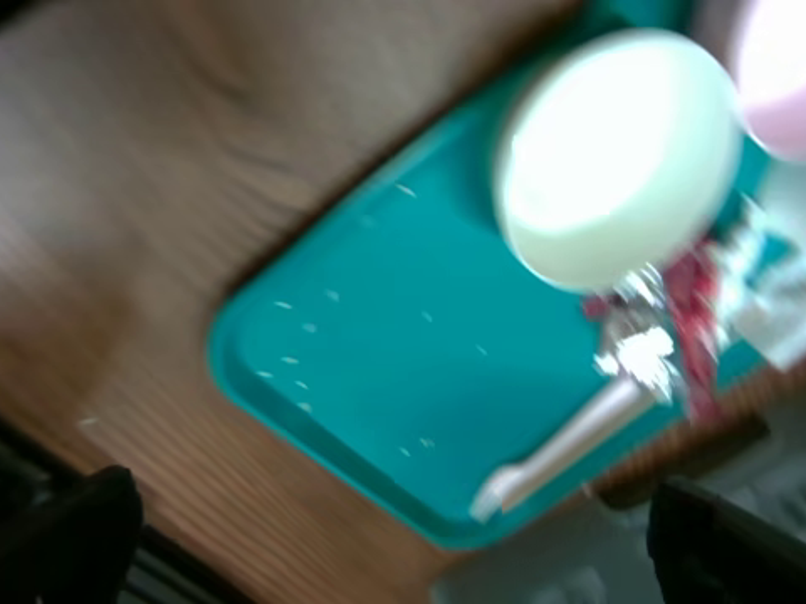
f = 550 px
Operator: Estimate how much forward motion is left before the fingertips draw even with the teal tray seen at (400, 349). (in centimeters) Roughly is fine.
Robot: 21 cm
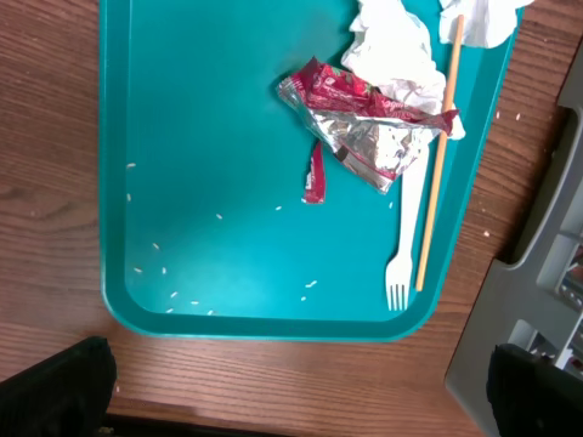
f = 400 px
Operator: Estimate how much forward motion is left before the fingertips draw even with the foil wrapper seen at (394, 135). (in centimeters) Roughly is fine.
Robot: 23 cm
